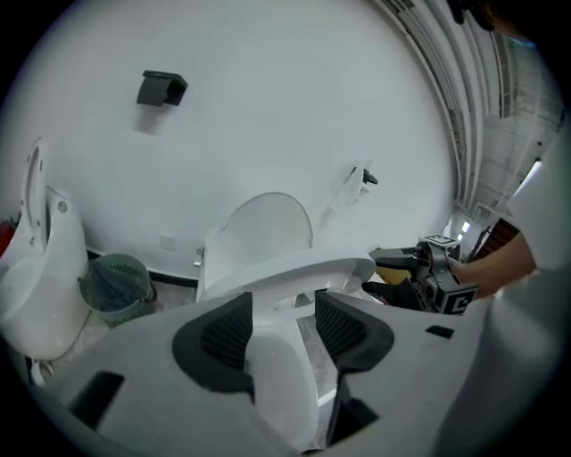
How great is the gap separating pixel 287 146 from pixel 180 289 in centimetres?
110.5

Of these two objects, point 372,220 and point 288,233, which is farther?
point 372,220

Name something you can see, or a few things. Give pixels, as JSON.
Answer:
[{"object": "seat", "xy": [299, 270]}]

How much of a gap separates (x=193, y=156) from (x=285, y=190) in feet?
1.57

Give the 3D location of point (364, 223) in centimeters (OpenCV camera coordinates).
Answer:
(65.5, -3.2, 103.2)

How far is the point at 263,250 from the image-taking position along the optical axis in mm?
416

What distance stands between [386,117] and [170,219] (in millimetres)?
1473

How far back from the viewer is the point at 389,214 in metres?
1.10

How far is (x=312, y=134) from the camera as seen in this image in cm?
60.0

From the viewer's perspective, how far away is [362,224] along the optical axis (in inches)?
40.54

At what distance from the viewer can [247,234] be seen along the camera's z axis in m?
0.38

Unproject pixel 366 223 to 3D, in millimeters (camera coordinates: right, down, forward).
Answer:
(678, -32, 1040)

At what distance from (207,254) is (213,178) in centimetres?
39.2

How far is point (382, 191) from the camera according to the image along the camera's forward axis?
93.2 centimetres

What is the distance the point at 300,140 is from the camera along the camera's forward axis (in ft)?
1.97

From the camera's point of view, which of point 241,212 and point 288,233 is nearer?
point 241,212

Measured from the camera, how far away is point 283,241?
1.423 ft

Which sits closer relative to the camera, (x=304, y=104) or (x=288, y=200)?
(x=288, y=200)
